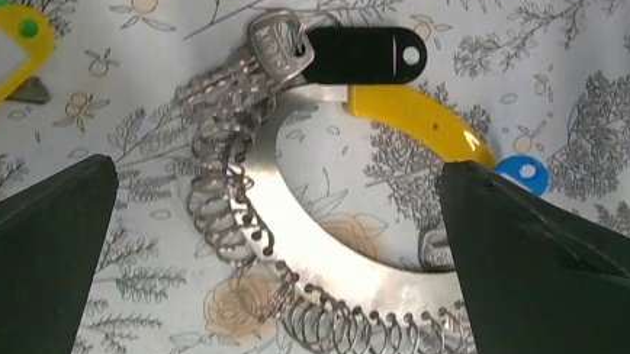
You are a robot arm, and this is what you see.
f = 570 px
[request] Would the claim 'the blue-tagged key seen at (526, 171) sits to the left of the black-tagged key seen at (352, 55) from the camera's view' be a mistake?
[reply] yes
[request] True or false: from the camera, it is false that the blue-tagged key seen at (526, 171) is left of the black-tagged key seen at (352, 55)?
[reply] true
